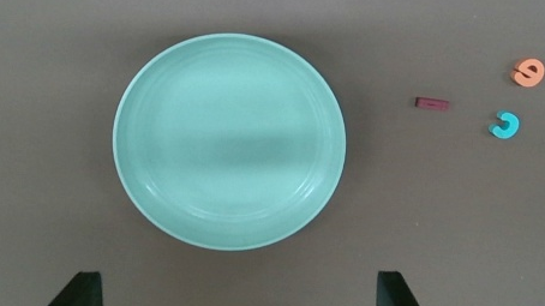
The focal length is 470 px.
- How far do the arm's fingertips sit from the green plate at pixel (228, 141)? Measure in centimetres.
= 25.4
